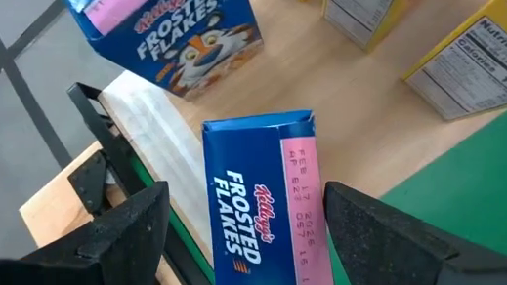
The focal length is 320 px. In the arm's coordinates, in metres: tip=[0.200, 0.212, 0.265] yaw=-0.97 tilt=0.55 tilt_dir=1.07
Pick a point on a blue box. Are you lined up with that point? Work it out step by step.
Blue box: pixel (267, 206)
Where the gripper would land: (248, 194)
Gap right in the image ≈ 0.007 m
Gap up in the image ≈ -0.004 m
Image right, in the arm's axes = (cos(yaw), sin(yaw)) = (cos(-0.97), sin(-0.97)) = (0.565, -0.825)
Image up, in the arm's axes = (-sin(yaw), cos(yaw)) = (0.825, 0.565)
Move = gap right × image right + gap up × image up = 0.007 × (0.565, -0.825) + (-0.004) × (0.825, 0.565) = (0.001, -0.008) m
Goal = tip + move = (0.200, 0.212) + (0.001, -0.008) = (0.201, 0.204) m
Distance to move = √(0.001² + (-0.008)²) = 0.008 m
Lined up (within 0.02 m)? 0.008 < 0.02, so yes
